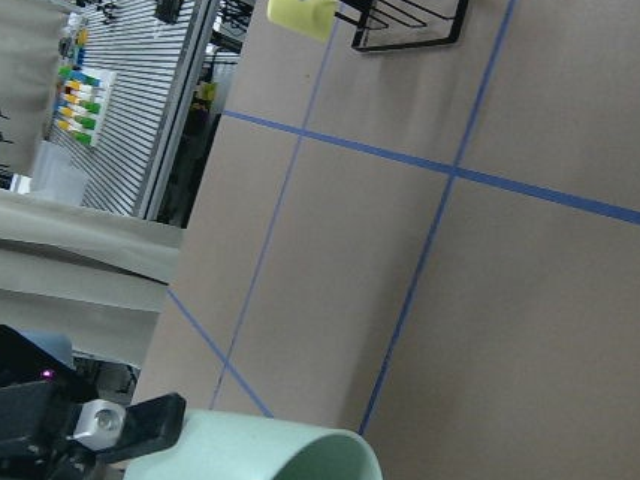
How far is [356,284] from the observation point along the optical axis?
0.877m

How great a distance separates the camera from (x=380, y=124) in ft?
3.030

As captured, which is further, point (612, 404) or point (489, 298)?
point (489, 298)

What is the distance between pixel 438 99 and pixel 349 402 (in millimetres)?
376

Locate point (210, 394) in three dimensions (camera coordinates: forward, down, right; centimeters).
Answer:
(115.3, 25.8, -18.4)

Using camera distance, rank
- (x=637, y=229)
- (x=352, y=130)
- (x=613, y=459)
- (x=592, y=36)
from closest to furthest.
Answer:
(x=613, y=459) < (x=637, y=229) < (x=592, y=36) < (x=352, y=130)

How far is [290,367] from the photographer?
37.70 inches

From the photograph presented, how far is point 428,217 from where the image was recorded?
0.783 meters

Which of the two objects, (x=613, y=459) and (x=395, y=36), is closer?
(x=613, y=459)

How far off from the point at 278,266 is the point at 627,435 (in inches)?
24.35

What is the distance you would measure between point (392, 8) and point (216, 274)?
569 mm

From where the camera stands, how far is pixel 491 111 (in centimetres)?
73.9

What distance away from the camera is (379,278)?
83.6 cm

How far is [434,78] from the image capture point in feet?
2.725

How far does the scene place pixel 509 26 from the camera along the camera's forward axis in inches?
29.25

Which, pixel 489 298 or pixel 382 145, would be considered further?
pixel 382 145

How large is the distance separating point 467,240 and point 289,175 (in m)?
0.431

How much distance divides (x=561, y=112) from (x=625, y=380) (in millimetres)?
263

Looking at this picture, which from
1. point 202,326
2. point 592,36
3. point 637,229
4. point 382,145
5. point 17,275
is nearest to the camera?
point 637,229

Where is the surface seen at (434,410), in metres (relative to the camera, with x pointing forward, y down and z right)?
(0.717, 0.178, 0.119)

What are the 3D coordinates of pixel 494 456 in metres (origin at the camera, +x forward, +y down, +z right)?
(0.641, 0.203, 0.163)

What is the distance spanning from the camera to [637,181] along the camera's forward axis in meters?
0.591

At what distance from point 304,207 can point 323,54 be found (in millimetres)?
252
